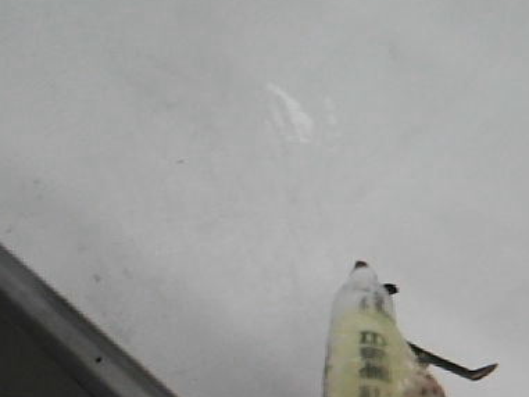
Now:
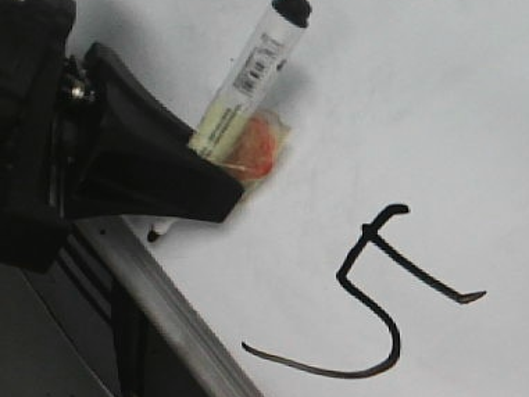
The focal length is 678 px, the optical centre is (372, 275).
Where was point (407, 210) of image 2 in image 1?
[396, 289]
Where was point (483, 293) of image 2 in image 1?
[495, 365]
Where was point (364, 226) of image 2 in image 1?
hidden
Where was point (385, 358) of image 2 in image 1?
out of view
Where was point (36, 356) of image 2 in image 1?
out of view
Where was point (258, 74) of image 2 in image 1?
moved
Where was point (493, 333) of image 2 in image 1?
out of view
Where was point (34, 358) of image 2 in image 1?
out of view
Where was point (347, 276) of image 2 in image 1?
hidden
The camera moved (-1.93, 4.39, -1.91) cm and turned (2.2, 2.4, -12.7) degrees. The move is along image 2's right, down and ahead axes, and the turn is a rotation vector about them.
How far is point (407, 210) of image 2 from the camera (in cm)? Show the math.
Match in image 1: (396, 289)
Lens distortion: small
With the camera's turn undone = (396, 289) rotated by (-2.2, -2.4, 12.7) degrees = (361, 317)
Shift in y = 317 − 210 = 107 px
Pixels from centre = 317 − 275 = 42 px
Depth = (focal length × move down − pixels from centre × move ahead) ÷ shift = (678 × 4.39 − 42 × (-1.91)) ÷ 107 = (2976.42 − (-80.22)) ÷ 107 = 3056.64 ÷ 107 = 28.6 cm
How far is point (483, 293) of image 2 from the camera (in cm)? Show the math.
Match in image 1: (495, 365)
Lens distortion: small
With the camera's turn undone = (495, 365) rotated by (-2.2, -2.4, 12.7) degrees = (441, 413)
Shift in y = 413 − 293 = 120 px
Pixels from centre = 413 − 275 = 138 px
Depth = (focal length × move down − pixels from centre × move ahead) ÷ shift = (678 × 4.39 − 138 × (-1.91)) ÷ 120 = (2976.42 − (-263.58)) ÷ 120 = 3240 ÷ 120 = 27.0 cm
